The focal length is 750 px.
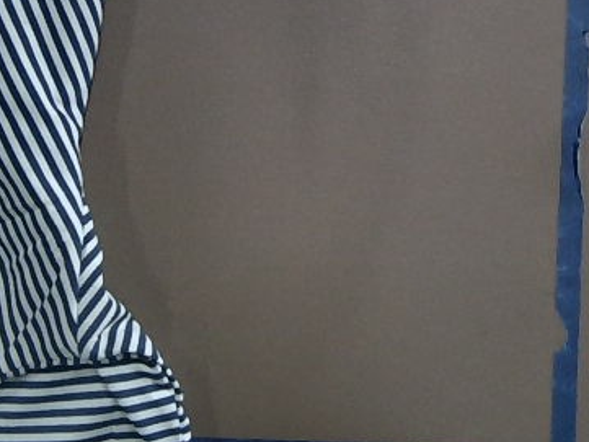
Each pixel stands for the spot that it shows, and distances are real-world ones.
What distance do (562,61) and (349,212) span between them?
0.106 meters

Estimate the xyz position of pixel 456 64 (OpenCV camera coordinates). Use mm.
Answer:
(66, -64, 311)

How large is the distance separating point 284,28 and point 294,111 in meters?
0.035

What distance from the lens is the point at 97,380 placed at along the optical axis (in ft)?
1.003

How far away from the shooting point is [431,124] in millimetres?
312

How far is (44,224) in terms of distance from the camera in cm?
29.3

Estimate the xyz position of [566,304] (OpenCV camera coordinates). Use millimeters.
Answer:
(111, 34, 316)

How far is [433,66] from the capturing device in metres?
0.310

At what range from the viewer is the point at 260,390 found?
31.6 centimetres

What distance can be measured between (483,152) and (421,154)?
2.5cm

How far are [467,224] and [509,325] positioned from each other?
4.5 cm

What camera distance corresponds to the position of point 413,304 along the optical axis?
0.315 meters

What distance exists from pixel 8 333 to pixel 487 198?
204 mm

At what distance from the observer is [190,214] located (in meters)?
0.313

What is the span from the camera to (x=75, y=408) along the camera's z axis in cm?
30.5

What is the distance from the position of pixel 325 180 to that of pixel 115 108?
93 millimetres

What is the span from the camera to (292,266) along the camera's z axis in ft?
1.030

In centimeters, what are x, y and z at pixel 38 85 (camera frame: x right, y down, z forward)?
(-10.2, -5.4, 29.4)
